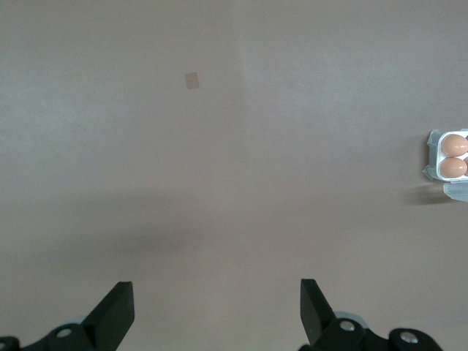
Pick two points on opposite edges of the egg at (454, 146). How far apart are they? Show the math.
Actual size ≈ 4.2 cm
Edge pixels: (454, 134), (454, 156)
Size in the image = 156 − 134 = 22 px
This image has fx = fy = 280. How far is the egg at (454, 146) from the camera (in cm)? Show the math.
Distance = focal length × actual size / size in the image = 280 × 4.2 / 22 = 53.5 cm
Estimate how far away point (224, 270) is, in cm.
61.4
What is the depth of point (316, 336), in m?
0.122
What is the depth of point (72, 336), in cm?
10.1
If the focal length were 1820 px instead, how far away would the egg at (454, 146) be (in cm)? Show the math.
Distance = focal length × actual size / size in the image = 1820 × 4.2 / 22 = 347.5 cm
